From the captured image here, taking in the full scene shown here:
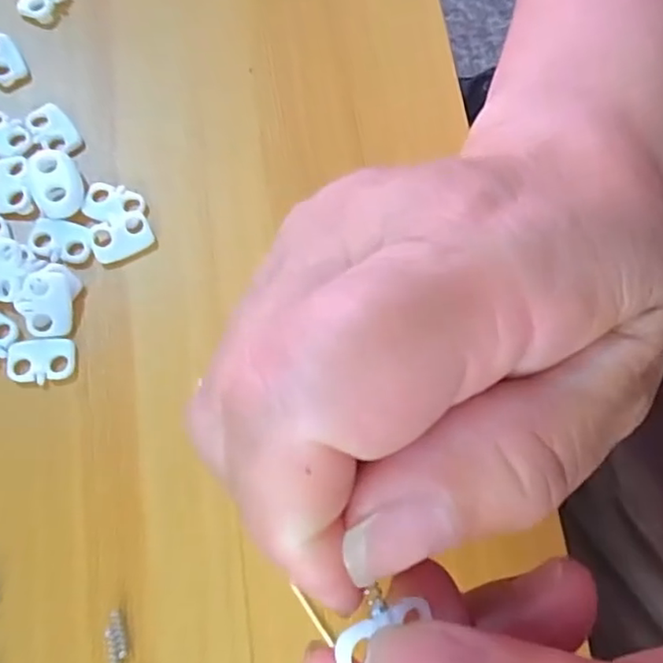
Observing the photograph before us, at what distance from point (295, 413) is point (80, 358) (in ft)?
0.41

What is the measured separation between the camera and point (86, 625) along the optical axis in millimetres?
158

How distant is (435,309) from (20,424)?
13.9 cm

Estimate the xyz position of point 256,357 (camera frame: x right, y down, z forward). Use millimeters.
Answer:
(-10, 3, 80)

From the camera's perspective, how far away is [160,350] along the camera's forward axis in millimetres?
183

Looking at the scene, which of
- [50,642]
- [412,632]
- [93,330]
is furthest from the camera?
[93,330]

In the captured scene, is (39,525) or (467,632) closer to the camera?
(467,632)

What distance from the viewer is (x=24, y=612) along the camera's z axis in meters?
0.16

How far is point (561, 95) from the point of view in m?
0.15

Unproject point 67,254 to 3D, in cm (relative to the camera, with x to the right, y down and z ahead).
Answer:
(-8.0, -2.3, 18.5)

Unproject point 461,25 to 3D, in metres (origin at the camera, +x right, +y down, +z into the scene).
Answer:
(0.193, -0.457, 0.910)

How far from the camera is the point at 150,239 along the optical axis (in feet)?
0.62

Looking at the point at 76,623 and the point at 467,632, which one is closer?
the point at 467,632

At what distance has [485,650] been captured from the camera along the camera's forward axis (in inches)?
3.43

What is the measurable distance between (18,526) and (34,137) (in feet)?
0.39

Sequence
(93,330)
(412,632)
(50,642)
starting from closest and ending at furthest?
1. (412,632)
2. (50,642)
3. (93,330)

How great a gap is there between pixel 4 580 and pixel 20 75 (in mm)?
156

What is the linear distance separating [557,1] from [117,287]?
0.15 metres

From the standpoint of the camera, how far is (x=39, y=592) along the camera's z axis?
159mm

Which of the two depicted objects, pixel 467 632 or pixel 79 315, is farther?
pixel 79 315

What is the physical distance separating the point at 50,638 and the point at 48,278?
9.7 centimetres

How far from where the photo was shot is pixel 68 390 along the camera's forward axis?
175 millimetres

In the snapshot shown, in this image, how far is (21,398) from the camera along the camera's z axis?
0.17m
